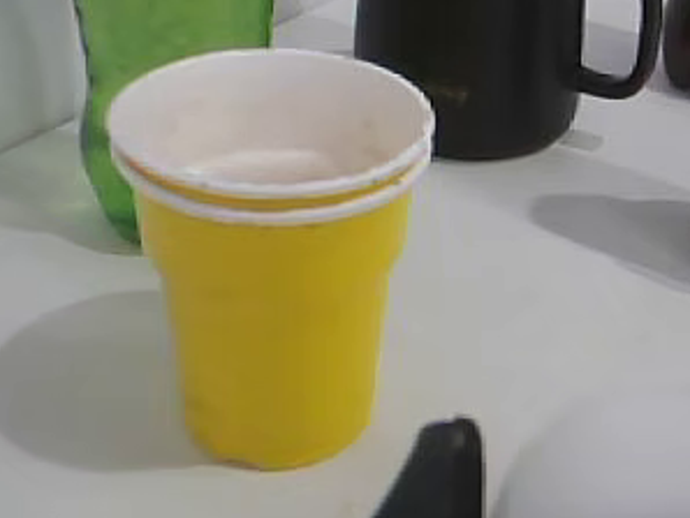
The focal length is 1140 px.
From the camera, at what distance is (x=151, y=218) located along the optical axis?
0.250 m

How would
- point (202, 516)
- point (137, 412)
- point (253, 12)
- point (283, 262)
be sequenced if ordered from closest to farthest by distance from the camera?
1. point (283, 262)
2. point (202, 516)
3. point (137, 412)
4. point (253, 12)

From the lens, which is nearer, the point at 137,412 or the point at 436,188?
the point at 137,412

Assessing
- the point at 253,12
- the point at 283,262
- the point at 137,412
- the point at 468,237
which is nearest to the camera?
the point at 283,262

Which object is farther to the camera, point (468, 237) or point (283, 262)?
point (468, 237)

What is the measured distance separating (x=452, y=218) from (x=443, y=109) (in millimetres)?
45

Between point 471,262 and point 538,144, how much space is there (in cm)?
8.1

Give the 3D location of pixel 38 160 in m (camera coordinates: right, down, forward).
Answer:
(-0.105, -0.035, 0.410)

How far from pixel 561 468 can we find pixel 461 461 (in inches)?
0.91

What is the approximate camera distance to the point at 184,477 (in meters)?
0.280

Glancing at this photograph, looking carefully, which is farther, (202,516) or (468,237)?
(468,237)

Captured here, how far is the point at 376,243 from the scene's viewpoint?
25.3cm

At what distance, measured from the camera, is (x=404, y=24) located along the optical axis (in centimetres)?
39.6

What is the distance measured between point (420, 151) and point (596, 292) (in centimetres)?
11.8

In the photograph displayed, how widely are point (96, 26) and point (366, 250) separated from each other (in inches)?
4.85

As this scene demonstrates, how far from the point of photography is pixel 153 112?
0.271m

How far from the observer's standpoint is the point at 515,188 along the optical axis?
1.310 ft

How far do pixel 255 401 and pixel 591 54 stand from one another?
29.8 centimetres

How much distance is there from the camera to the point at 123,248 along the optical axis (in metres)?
0.364

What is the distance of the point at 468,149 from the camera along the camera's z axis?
16.15 inches

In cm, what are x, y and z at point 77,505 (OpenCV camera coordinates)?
(-6.0, 5.6, 27.4)

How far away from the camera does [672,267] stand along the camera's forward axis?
358 millimetres

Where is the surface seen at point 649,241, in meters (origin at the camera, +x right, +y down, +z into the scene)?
(0.101, -0.006, 0.371)
